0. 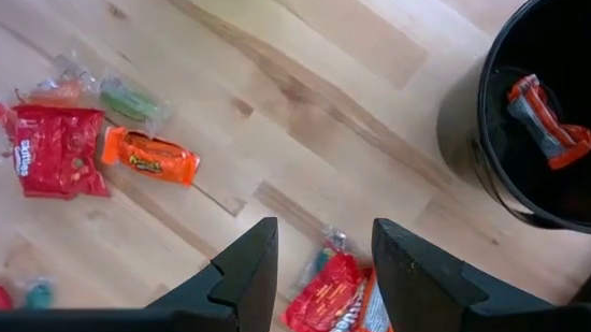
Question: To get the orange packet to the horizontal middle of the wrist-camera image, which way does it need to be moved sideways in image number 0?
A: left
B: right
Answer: B: right

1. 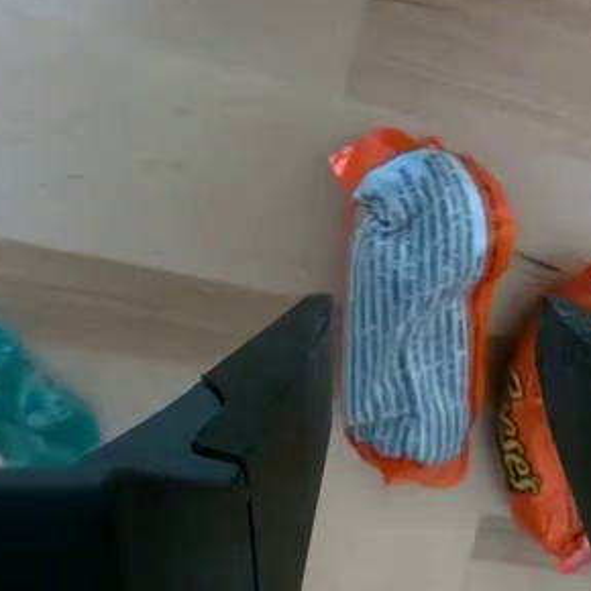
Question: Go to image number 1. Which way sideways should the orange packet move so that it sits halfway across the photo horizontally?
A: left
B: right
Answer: A: left

